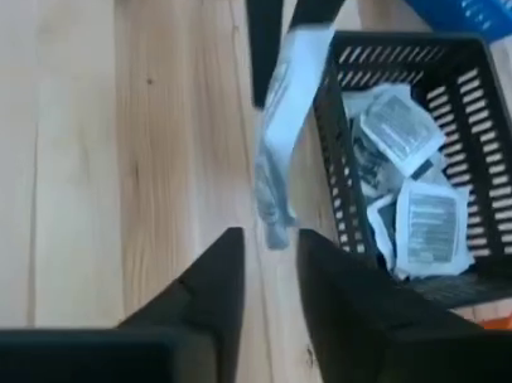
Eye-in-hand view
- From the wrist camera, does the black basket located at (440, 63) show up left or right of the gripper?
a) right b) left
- a) right
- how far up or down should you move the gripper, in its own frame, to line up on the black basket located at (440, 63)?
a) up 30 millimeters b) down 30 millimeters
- a) up 30 millimeters
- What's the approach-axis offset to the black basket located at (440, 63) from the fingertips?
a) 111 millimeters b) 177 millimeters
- b) 177 millimeters
